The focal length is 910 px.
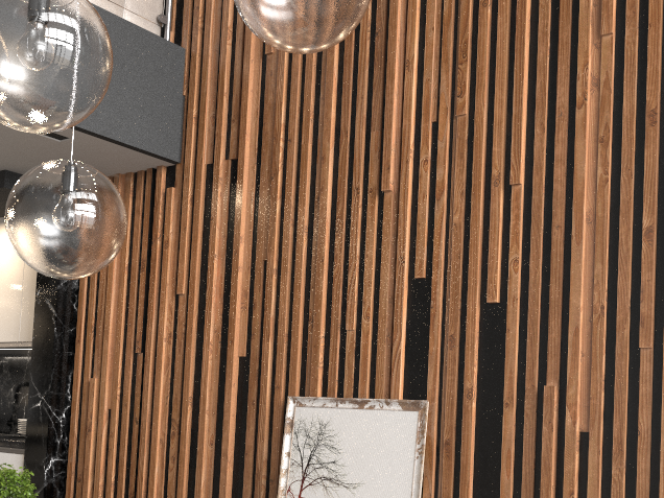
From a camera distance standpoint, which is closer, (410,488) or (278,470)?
(410,488)

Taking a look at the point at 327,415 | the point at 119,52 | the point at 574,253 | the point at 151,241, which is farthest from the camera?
the point at 151,241

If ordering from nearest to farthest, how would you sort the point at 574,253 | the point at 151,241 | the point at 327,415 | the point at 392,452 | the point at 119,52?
1. the point at 574,253
2. the point at 392,452
3. the point at 327,415
4. the point at 119,52
5. the point at 151,241

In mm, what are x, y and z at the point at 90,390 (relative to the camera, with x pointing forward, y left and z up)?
(4896, 1318, -771)

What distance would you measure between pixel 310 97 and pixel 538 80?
1.12 meters

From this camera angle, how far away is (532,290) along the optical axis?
3.49 meters

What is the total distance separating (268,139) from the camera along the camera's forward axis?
4456 mm

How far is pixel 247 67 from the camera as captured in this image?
459cm

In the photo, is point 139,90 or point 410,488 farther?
point 139,90

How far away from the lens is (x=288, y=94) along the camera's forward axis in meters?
4.45

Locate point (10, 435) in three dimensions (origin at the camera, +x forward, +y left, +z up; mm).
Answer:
(5935, 2141, -1239)

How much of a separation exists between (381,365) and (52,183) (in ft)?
7.52

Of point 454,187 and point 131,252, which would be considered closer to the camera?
point 454,187

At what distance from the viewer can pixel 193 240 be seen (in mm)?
4624

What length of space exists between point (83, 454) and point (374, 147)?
7.69 ft

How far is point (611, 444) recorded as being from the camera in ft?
10.5

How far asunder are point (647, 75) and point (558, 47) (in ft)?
1.30

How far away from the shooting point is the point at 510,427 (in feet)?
11.3

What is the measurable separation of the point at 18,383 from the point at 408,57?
12.1ft

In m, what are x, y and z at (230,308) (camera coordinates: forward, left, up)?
(4.38, 0.49, -0.29)

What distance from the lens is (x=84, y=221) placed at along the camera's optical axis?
1.75m

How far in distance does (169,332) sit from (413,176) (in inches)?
61.2

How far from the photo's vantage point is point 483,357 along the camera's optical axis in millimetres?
3576
